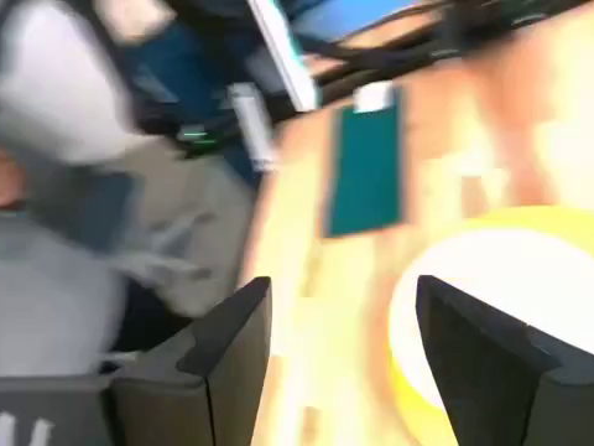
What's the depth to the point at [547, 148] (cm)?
41.5 centimeters.
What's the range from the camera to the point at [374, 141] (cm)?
It's about 56.9 centimeters away.
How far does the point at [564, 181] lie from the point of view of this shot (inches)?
Close to 15.2 inches.
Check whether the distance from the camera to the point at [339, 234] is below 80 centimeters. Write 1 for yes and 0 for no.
1
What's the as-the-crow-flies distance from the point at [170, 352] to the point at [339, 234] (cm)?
Just about 46.4 centimeters.
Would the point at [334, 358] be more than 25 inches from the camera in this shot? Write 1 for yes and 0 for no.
0
